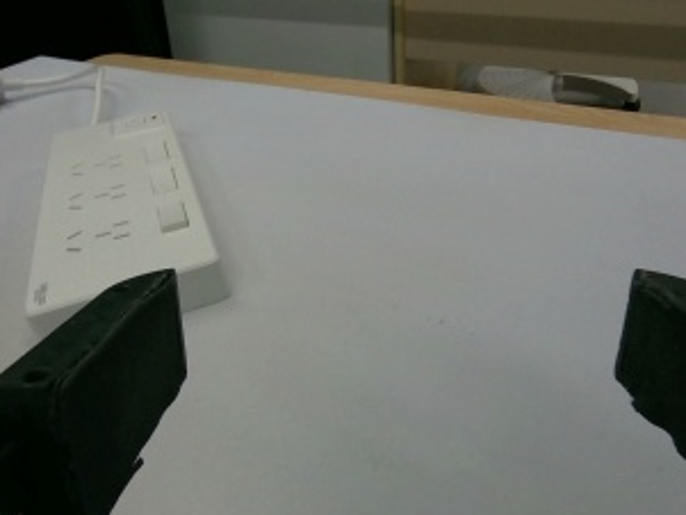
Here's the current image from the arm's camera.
1. Camera-to-spot at pixel x=301, y=363 range, in centimetres?
Around 20.8 centimetres.
2. The spot at pixel x=124, y=242 is it farther from camera than the spot at pixel x=281, y=201? Return a boolean.
False
3. Camera-to-spot at pixel x=479, y=74 range, in centimetres?
Around 177.4 centimetres.
